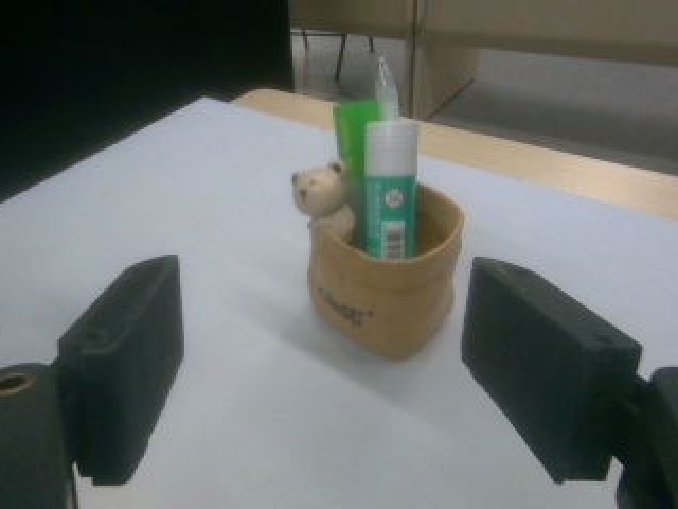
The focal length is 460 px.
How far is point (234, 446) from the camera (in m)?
0.236
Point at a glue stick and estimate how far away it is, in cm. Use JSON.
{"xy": [393, 136], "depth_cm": 21.9}
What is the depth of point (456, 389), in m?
0.245
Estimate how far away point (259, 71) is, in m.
1.270
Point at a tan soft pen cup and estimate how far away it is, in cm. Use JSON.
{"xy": [382, 300], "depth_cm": 23.2}
